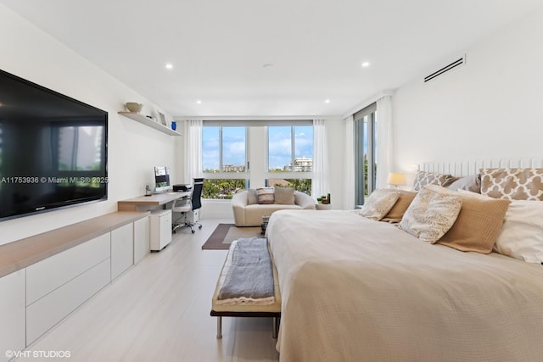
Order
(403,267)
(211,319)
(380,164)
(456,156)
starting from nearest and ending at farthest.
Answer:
(403,267) < (211,319) < (456,156) < (380,164)

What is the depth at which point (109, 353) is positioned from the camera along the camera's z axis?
1.52 meters

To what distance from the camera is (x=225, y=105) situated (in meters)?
4.94

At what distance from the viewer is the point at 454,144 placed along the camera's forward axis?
2885 millimetres

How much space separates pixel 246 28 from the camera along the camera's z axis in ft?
7.47

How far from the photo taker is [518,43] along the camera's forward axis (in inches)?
85.5

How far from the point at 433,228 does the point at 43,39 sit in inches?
154

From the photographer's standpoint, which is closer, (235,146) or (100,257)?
(100,257)

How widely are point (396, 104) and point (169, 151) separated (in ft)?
16.4

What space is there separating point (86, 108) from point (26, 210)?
4.24 ft

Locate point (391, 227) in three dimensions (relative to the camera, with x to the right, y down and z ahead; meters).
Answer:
(1.11, 0.43, 2.12)

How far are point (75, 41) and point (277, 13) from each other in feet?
7.14

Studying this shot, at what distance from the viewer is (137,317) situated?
6.25 ft

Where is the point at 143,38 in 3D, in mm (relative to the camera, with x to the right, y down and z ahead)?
(-1342, -1497, 2414)

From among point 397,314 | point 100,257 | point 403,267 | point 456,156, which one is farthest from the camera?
point 456,156

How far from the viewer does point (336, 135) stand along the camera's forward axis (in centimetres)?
617

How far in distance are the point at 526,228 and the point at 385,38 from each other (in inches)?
83.4

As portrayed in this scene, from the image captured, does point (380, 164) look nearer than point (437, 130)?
No

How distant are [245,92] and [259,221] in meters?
2.65

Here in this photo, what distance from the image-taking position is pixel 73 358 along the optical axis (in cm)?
150

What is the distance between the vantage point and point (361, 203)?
571 cm

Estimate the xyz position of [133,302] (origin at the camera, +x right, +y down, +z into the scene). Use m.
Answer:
(-1.28, 1.13, 2.14)
